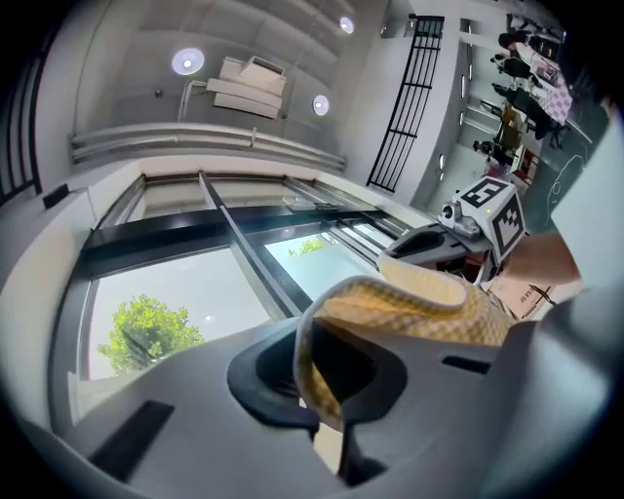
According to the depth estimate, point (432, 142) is 8 feet from the camera.
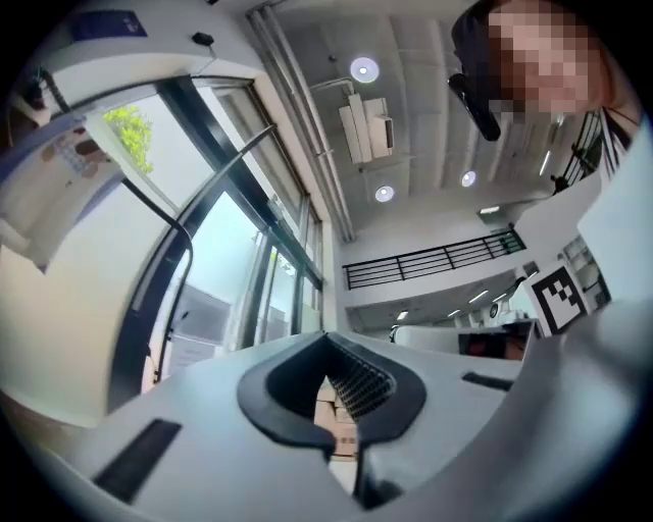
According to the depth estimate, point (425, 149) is 13 feet from the camera.
